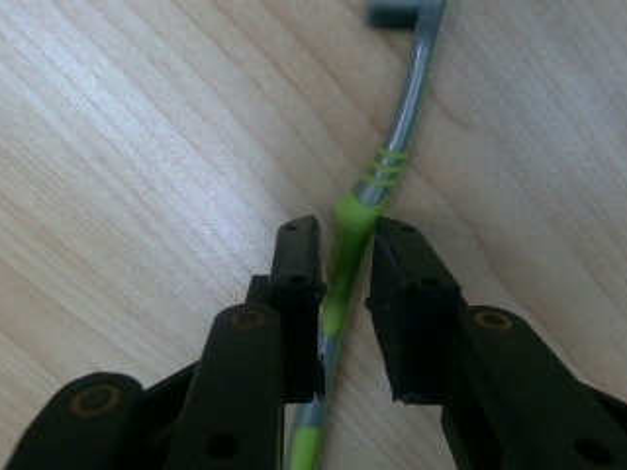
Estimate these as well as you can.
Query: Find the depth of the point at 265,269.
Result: 12.0cm
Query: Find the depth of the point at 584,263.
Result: 12.0cm
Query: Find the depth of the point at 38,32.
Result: 10.1cm
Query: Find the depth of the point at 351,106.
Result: 10.7cm
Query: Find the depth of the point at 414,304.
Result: 7.2cm
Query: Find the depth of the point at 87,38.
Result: 10.2cm
